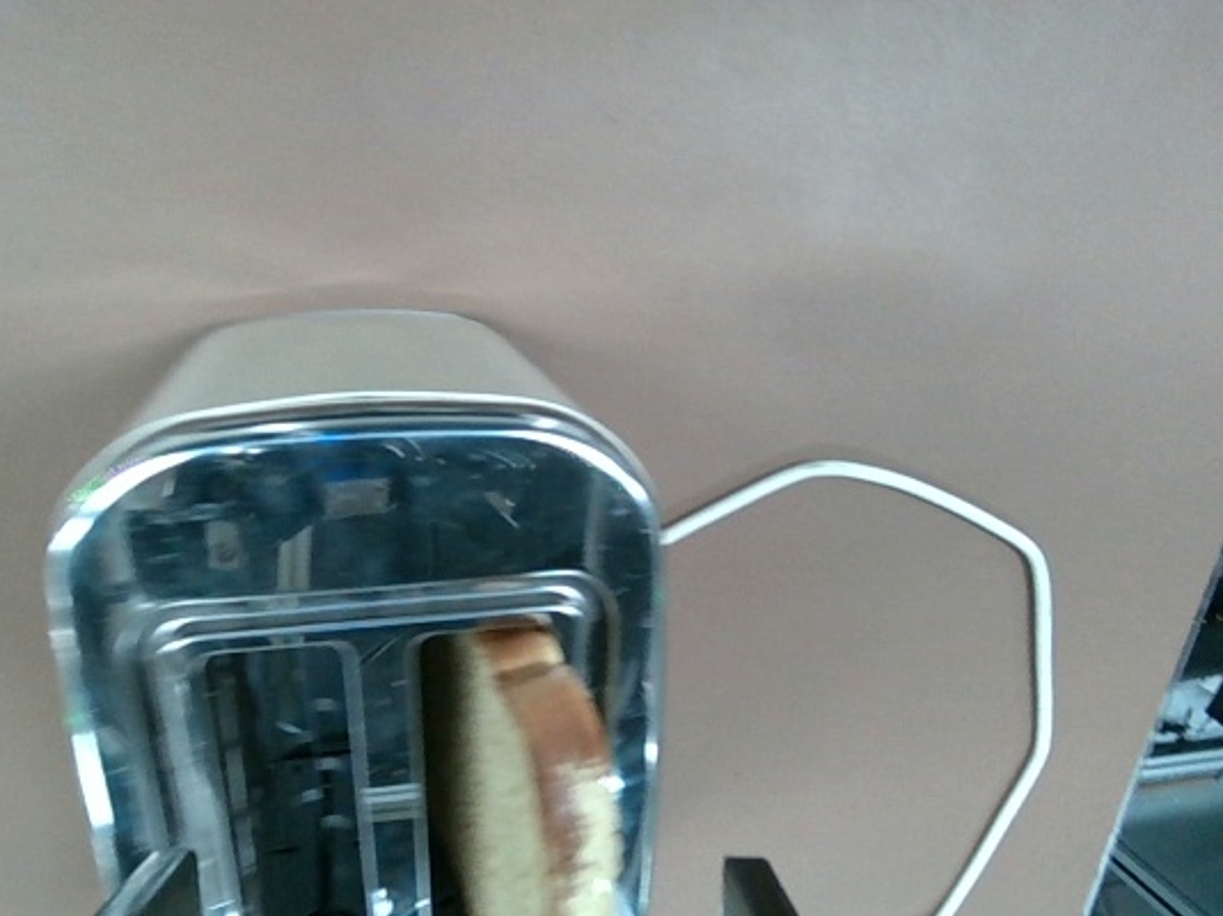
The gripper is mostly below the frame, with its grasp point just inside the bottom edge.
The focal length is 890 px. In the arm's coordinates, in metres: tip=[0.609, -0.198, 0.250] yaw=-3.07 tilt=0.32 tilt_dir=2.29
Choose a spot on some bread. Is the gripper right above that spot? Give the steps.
Bread: pixel (527, 853)
Where the gripper would land: (427, 683)
Offset right in the image ≈ 0.018 m
Offset up in the image ≈ -0.028 m
Image right, in the arm's axes = (cos(yaw), sin(yaw)) = (cos(-3.07), sin(-3.07)) = (-0.997, -0.072)
Image up, in the arm's axes = (-sin(yaw), cos(yaw)) = (0.072, -0.997)
Move = offset right * image right + offset up * image up = 0.018 * (-0.997, -0.072) + (-0.028) * (0.072, -0.997) = (-0.020, 0.027) m
New position = tip + move = (0.609, -0.198) + (-0.020, 0.027) = (0.589, -0.171) m
Distance to move = sqrt((-0.020)^2 + 0.027^2) = 0.034 m
Lined up (within 0.02 m)? 0.034 >= 0.02, so no
